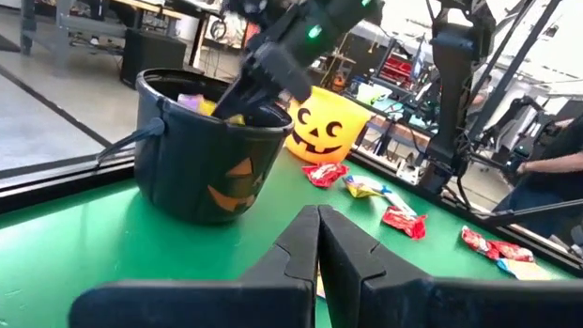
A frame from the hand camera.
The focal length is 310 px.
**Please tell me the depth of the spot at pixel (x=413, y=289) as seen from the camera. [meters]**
Depth: 0.040 meters.

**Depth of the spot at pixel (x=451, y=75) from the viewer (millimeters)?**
Roughly 518 millimeters.

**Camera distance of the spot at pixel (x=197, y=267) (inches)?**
Roughly 11.4 inches.

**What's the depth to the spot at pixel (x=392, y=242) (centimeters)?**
Roughly 47.1 centimeters.

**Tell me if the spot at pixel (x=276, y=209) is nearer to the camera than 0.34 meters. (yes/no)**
no

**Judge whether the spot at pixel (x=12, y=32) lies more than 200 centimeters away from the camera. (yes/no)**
yes

